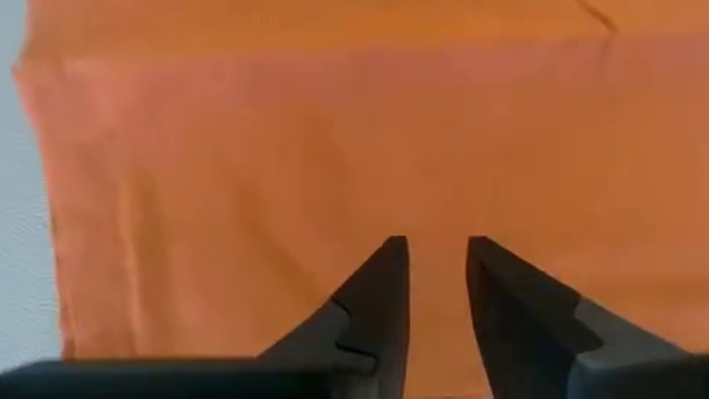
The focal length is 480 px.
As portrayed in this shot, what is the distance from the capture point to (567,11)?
14.6cm

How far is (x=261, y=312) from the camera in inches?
5.96

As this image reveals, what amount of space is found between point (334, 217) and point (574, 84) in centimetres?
8.7

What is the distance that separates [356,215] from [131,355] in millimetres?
80

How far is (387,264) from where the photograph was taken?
88 millimetres

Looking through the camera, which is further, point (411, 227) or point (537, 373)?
point (411, 227)

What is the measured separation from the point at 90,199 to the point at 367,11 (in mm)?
103

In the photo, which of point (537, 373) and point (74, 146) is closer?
point (537, 373)

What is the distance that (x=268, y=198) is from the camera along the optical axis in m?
0.151

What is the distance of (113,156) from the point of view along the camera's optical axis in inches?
5.98

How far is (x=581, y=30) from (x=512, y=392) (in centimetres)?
12.0

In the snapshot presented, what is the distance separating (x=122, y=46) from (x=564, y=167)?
14.3 cm

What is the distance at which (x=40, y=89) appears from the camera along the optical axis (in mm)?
152

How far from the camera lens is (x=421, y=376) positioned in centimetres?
15.0

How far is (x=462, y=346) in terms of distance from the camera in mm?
150

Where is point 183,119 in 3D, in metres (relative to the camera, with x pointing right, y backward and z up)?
(-0.052, -0.151, 0.025)

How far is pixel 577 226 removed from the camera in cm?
14.8

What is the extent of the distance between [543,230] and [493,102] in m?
0.044

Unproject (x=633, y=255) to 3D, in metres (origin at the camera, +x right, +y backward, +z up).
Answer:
(0.089, -0.147, -0.018)

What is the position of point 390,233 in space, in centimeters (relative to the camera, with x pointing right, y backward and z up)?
(1.1, -15.0, -1.0)
